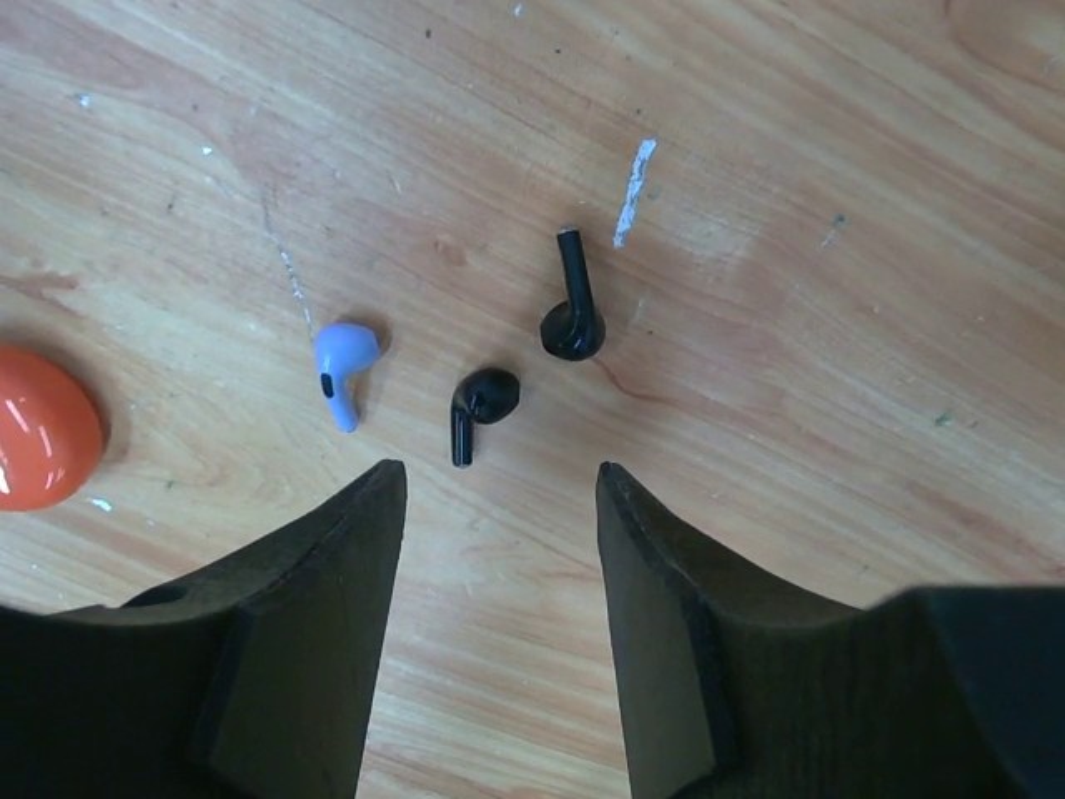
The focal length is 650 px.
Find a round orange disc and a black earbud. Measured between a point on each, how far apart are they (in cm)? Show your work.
Round orange disc: pixel (50, 420), depth ≈ 17.1 cm
Black earbud: pixel (574, 328), depth ≈ 16.3 cm
Difference across the image ≈ 14.1 cm
Depth difference = 17.1 - 16.3 = 0.8 cm
Distance = sqrt(difference across the image^2 + depth difference^2) = sqrt(14.1^2 + 0.8^2) = 14.1 cm
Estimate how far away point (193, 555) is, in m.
0.212
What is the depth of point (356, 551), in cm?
10.7
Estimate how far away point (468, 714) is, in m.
0.238
